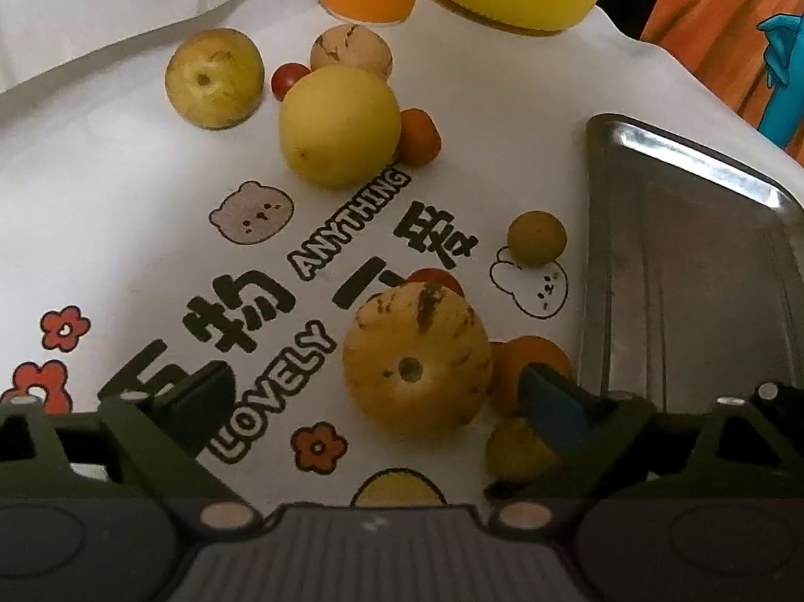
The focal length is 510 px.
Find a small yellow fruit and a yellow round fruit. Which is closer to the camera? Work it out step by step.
Small yellow fruit: pixel (415, 352), depth: about 15.2 cm
Yellow round fruit: pixel (339, 117), depth: about 21.6 cm
Comparison: 15.2 < 21.6
Closer to the camera: small yellow fruit
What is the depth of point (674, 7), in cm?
61.5
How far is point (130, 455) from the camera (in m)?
0.071
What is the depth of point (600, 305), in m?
0.213
